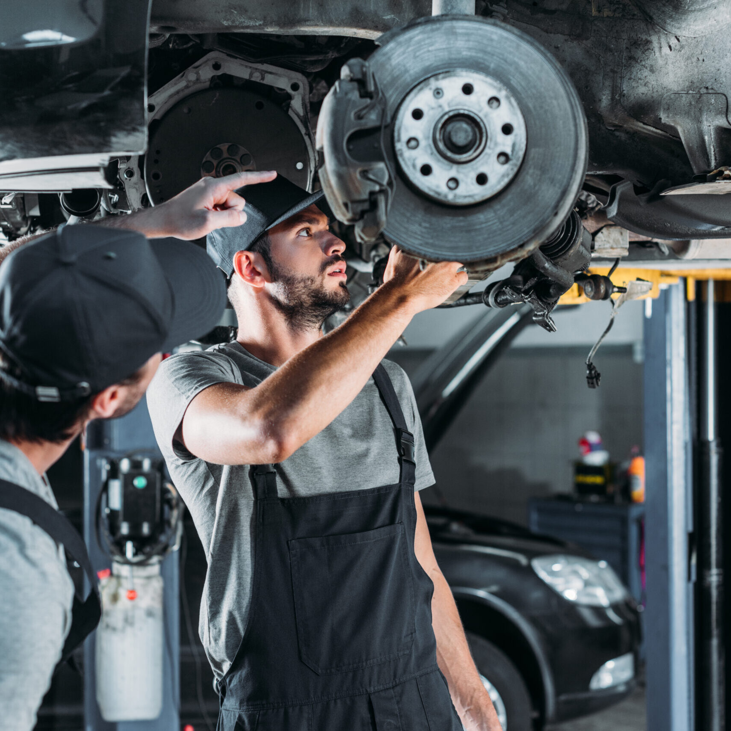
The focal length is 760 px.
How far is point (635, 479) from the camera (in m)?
4.805
